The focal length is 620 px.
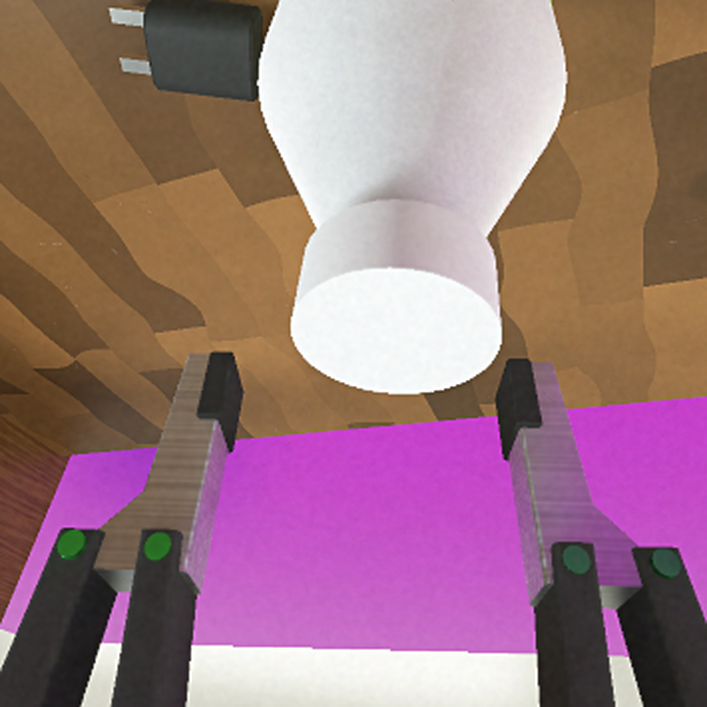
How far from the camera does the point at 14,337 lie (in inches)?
18.43

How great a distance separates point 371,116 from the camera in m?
0.093

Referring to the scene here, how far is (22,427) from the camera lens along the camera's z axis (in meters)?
0.595

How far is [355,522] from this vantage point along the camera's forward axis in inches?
100.05

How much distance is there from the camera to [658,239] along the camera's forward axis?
328 millimetres

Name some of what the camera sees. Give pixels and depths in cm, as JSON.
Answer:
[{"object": "plug", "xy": [196, 46], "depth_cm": 23.4}, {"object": "bottle", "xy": [411, 86], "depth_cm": 9.3}]

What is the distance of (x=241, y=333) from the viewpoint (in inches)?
17.19
